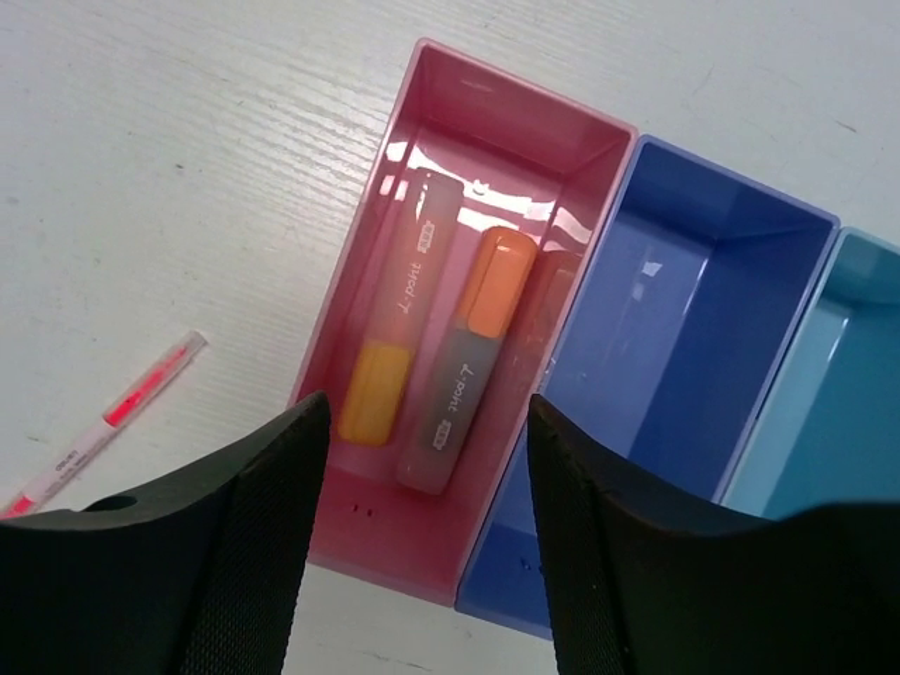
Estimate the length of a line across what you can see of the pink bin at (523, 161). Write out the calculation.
Actual size ~ 16.5 cm
Opposite edges: (340, 572), (529, 84)
Size in pixels = sqrt((529 - 340)**2 + (572 - 84)**2) = 523 px
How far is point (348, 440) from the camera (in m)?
0.23
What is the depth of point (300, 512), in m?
0.12
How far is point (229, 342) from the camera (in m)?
0.24
